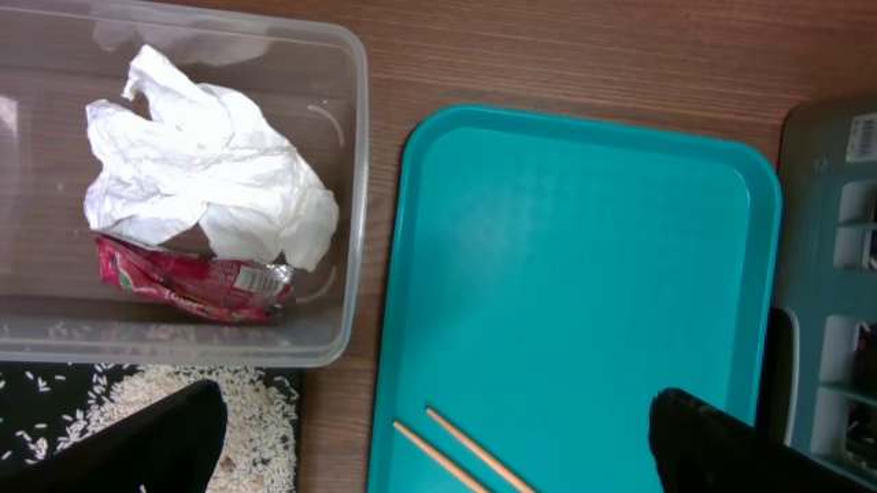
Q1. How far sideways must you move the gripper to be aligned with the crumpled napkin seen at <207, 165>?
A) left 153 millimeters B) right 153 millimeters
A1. A

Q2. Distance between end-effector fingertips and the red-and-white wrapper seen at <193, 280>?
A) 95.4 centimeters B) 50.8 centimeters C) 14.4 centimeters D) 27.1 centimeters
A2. D

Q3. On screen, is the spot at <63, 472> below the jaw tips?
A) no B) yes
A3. B

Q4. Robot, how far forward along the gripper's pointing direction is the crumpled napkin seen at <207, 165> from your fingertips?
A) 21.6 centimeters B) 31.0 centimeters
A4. A

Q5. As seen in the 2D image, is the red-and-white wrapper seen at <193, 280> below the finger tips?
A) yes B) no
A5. B

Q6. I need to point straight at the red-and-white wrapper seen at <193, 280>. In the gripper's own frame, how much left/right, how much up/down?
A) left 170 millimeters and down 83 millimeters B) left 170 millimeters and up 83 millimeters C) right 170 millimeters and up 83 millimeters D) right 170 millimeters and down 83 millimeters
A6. A

